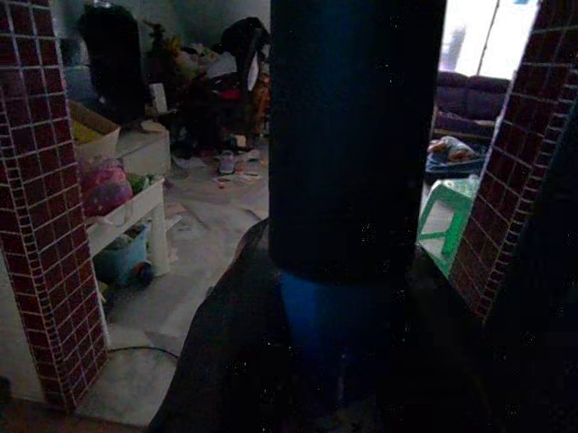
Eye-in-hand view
What's the distance to the point at (14,242) from the camera position?
=> 69.2cm
Find the depth of the point at (41,93).
=> 67.5cm
Please tell me the depth of the point at (356,417) as seen from the camera.
=> 6.4cm
Range to the point at (140,416)?
=> 89.1cm
distance the point at (356,417) and the point at (41,93)
=> 81.0cm
Depth reading at the point at (73,327)?
=> 85.2cm
